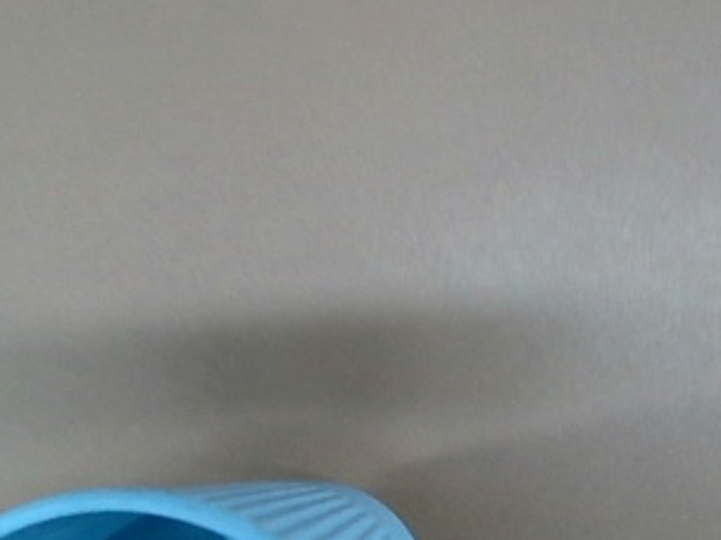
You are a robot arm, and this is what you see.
<question>Depth reading at the point at (258,124)?</question>
<answer>10.6 in.</answer>
<question>Depth reading at the point at (634,510)?</question>
<answer>9.8 in.</answer>
<question>Depth reading at the point at (384,446)?</question>
<answer>10.2 in.</answer>
<question>Depth reading at the point at (374,362)?</question>
<answer>10.3 in.</answer>
<question>Depth reading at the point at (289,462)?</question>
<answer>10.4 in.</answer>
<question>Depth reading at the point at (74,70)?</question>
<answer>10.9 in.</answer>
<question>Is distance camera to the point at (524,429) smaller than 14 in? Yes or no?</question>
<answer>Yes.</answer>
<question>Let me check the distance from the point at (374,362) to the point at (258,124).</question>
<answer>2.9 in.</answer>
